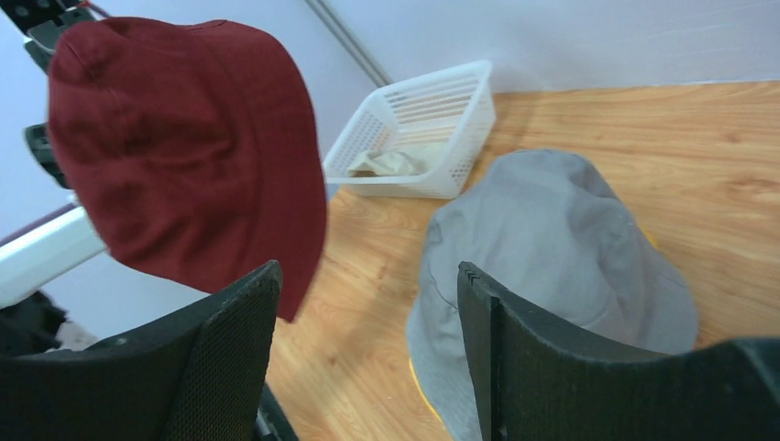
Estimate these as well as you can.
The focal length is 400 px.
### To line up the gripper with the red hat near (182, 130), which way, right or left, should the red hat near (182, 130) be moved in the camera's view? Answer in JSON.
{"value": "right"}

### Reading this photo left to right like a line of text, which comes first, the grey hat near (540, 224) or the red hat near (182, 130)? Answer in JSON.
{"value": "the red hat"}

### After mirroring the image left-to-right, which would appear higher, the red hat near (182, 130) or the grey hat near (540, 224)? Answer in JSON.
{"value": "the red hat"}

